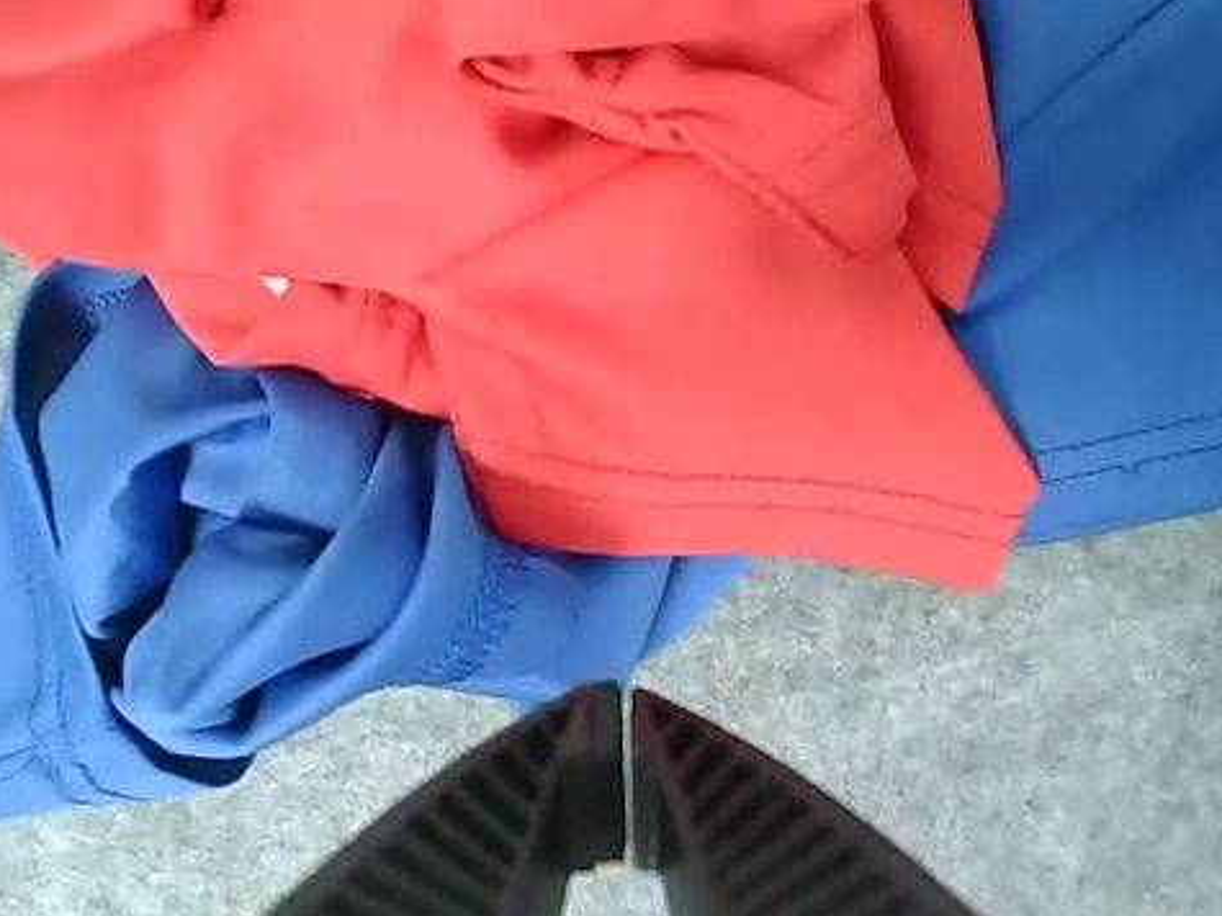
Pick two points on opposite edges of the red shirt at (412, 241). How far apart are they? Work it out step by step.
Physical span ≈ 17.3 cm
Edges: (1, 241), (984, 241)
Span in pixels = 984 − 1 = 983 px
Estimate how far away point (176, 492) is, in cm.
20.1
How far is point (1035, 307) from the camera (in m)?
0.214
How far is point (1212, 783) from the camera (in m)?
0.240
